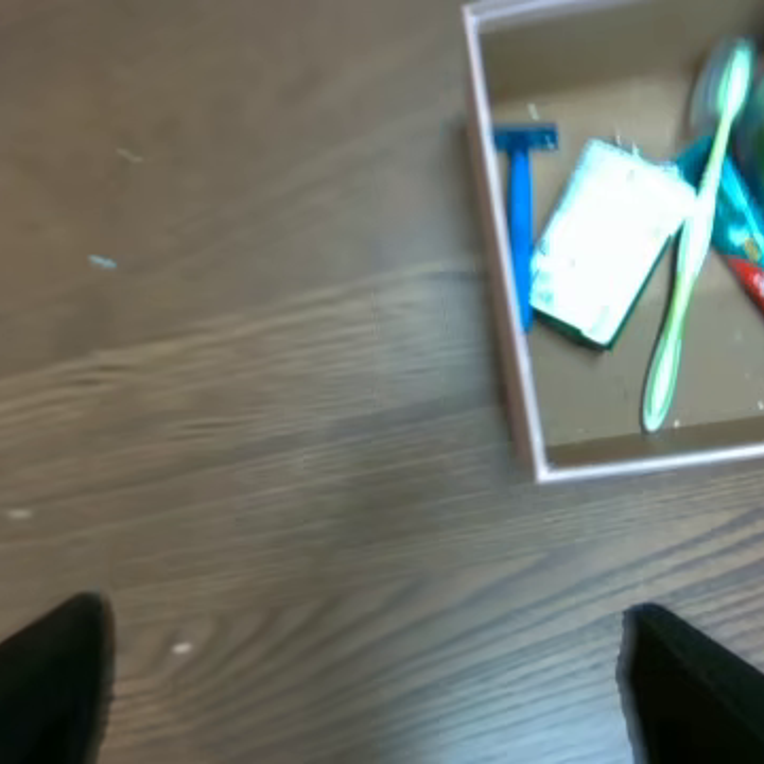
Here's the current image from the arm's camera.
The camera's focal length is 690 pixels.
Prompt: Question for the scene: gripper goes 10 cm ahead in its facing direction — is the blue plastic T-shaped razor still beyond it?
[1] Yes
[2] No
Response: 1

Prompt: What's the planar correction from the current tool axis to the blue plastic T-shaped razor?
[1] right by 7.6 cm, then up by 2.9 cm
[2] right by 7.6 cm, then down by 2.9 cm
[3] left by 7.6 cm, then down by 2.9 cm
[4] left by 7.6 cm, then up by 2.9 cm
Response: 1

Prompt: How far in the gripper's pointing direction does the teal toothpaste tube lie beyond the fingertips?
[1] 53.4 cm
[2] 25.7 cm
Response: 2

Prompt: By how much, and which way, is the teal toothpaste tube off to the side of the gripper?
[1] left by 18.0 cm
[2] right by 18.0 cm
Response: 2

